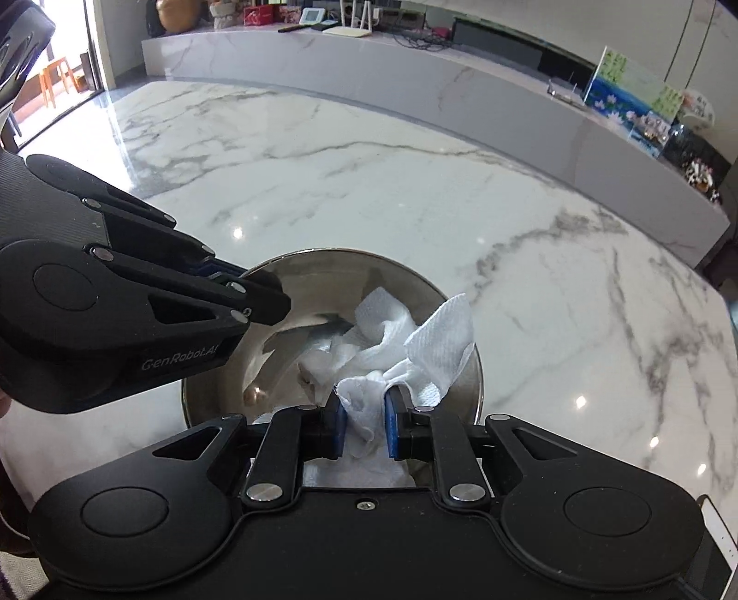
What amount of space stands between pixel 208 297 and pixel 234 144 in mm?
333

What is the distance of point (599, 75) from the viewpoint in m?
0.889

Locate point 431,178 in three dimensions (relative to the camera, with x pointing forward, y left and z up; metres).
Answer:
(0.345, -0.069, 0.140)

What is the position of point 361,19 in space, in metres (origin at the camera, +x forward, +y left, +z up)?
(1.139, 0.022, 1.303)

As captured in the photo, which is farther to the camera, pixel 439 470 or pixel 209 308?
pixel 209 308

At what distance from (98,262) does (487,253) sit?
11.14 inches

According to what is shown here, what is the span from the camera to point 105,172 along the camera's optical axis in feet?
1.072

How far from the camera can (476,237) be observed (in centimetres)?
29.8

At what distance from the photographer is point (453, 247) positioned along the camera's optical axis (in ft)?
0.947

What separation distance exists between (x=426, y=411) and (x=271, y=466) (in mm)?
52

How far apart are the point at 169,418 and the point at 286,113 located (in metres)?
0.410

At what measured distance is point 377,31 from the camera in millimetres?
1183

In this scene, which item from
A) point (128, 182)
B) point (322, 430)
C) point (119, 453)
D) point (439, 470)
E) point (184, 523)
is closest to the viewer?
point (184, 523)

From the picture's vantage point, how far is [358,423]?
0.123 m

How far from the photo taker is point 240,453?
78 mm

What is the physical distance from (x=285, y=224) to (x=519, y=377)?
0.733 feet

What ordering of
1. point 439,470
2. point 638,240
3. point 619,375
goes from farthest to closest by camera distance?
point 638,240 → point 619,375 → point 439,470

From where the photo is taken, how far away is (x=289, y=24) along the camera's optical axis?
1.263 metres

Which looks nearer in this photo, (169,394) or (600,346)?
(169,394)

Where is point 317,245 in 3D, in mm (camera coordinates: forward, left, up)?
(275, 40, 52)

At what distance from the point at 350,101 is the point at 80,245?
1.547 meters

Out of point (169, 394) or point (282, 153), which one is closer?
point (169, 394)

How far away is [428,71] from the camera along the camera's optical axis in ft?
3.557
